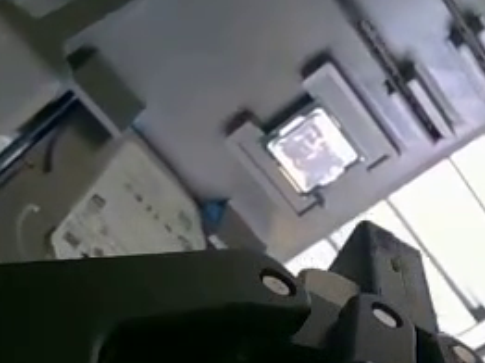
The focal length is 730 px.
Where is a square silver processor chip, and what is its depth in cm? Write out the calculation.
Location: (311, 149)
Opposite edges: (291, 119), (333, 180)
Size in pixels = √((333 − 291)² + (180 − 119)²) = 74 px
True size ≈ 3.5 cm
Distance = focal length × true size ÷ size in pixels = 730 × 3.5 ÷ 74 = 34.5 cm
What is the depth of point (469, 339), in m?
0.43
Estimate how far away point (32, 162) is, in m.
0.28
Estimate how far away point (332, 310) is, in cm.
12.2
